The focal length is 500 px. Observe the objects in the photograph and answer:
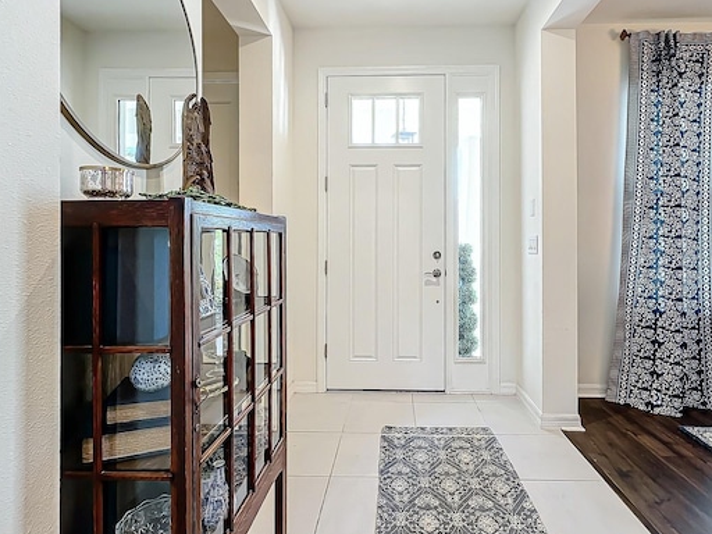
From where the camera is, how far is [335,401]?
11.7 feet

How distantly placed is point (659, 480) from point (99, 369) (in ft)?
8.04

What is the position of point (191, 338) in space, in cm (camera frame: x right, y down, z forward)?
(-32, 14, 101)

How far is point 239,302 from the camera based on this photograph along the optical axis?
1.37m

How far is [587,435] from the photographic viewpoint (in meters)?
2.83

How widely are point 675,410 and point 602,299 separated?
829 mm

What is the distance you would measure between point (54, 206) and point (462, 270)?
3.04 meters

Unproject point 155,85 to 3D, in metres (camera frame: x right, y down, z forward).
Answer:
(-0.64, -0.59, 1.62)

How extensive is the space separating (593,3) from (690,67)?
115 cm

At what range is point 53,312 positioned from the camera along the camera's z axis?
0.91 m

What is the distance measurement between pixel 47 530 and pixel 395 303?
2.90 meters

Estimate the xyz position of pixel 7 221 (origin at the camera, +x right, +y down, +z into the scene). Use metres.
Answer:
(-0.53, -0.07, 0.79)

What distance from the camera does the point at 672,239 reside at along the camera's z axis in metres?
3.23

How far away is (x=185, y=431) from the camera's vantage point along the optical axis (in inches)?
39.6

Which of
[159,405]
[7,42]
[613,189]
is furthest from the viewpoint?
[613,189]

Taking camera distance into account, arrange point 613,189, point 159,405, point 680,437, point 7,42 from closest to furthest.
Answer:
point 7,42 → point 159,405 → point 680,437 → point 613,189

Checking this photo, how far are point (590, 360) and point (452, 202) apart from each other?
1.51 m

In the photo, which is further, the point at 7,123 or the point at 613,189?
the point at 613,189

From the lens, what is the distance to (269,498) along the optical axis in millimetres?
2278

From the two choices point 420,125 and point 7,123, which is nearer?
point 7,123

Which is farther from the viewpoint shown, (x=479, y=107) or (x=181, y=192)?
(x=479, y=107)

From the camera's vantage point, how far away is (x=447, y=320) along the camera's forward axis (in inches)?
144

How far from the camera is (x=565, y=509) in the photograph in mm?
2069
